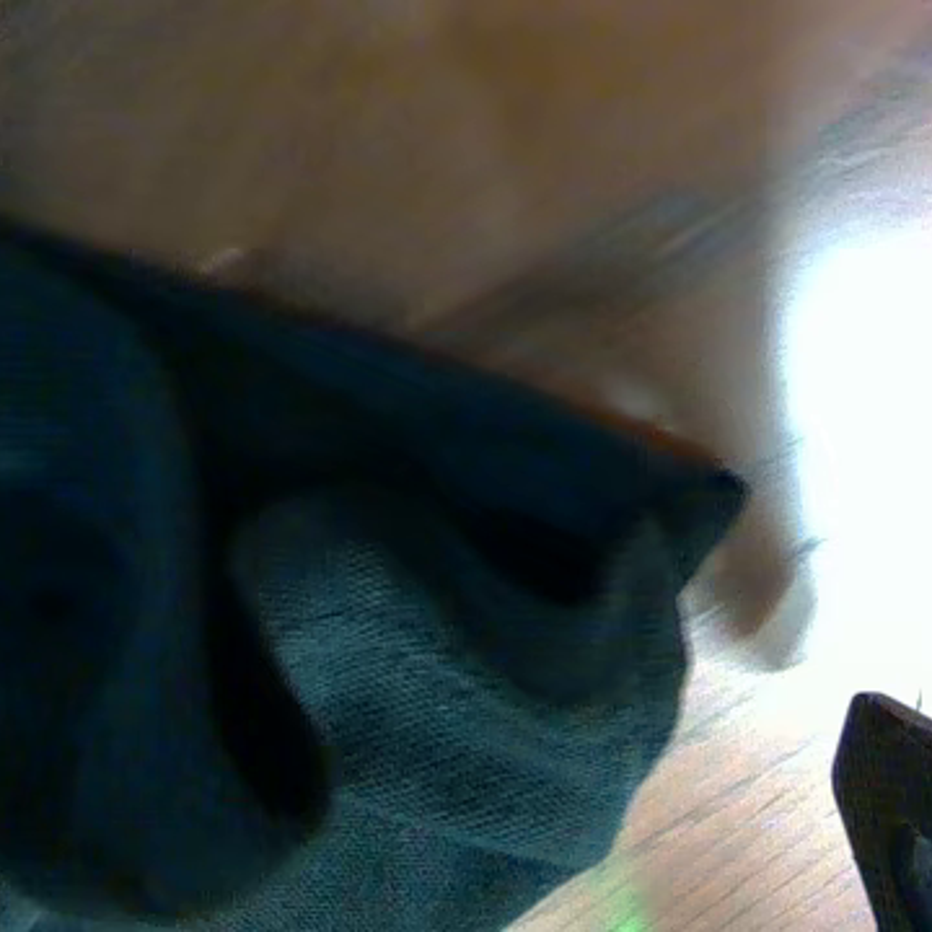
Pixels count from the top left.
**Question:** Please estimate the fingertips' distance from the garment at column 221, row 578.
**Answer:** Looks like 35 millimetres.

